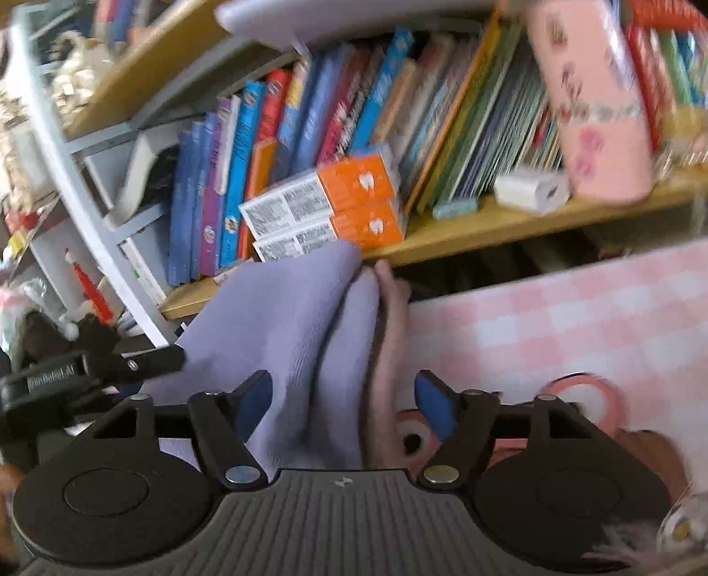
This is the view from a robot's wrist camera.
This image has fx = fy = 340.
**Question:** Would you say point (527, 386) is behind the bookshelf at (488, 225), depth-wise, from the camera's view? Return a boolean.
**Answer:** false

